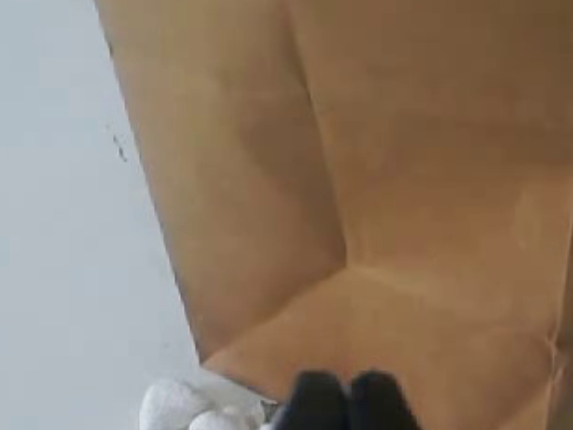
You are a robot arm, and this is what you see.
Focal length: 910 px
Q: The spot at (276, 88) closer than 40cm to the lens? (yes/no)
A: Yes.
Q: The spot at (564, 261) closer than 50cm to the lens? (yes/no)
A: Yes.
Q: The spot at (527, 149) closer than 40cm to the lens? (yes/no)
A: Yes.
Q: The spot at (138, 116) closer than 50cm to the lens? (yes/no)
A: Yes.
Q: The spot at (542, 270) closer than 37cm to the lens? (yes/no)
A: Yes.
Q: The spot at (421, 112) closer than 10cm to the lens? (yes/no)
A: No.
